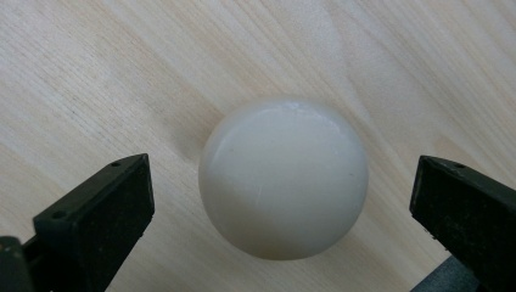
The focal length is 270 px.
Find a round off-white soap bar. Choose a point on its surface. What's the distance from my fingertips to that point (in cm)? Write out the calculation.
Where the fingertips would meet: pixel (278, 166), depth ≈ 11.2 cm
Round off-white soap bar: pixel (284, 175), depth ≈ 9.4 cm
Ahead = object depth − fingertip depth = 9.4 − 11.2 = -1.8 cm
Right of the fingertips ≈ 0.1 cm
Down from the fingertips ≈ 0.2 cm
Total distance = √(ahead² + right² + down²) = √((-1.8)² + 0.1² + 0.2²) = 1.8 cm
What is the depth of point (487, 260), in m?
0.064
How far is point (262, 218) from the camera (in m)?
0.096
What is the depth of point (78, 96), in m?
0.122
